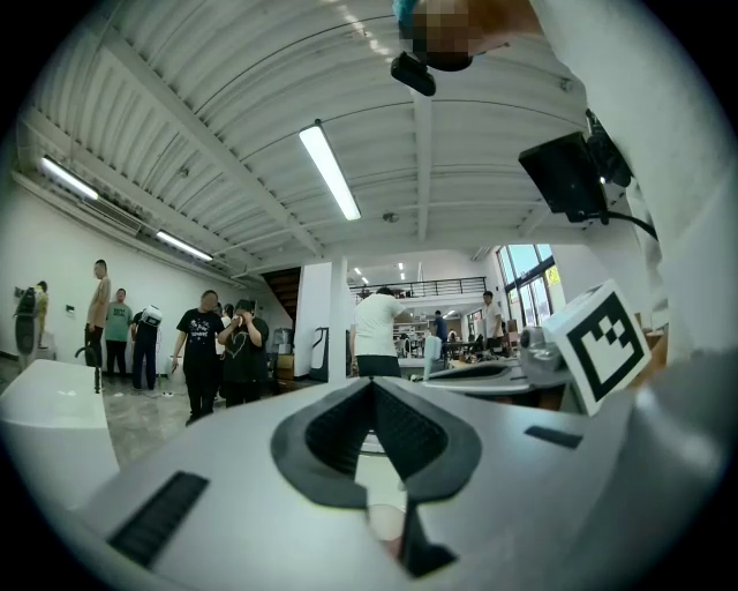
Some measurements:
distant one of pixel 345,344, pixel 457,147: pixel 345,344
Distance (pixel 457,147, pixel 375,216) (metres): 1.28
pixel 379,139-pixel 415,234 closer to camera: pixel 379,139
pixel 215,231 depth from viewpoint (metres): 2.43
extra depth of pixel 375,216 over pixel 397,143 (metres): 0.97
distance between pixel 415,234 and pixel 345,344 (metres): 2.03
